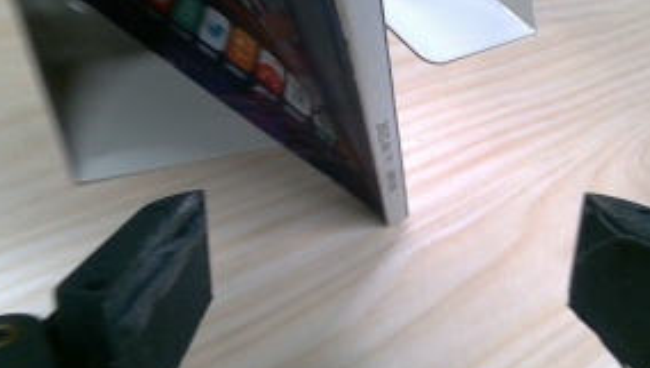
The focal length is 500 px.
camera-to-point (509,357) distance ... 15.0 cm.
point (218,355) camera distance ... 13.4 cm.
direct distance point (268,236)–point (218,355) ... 4.1 cm.
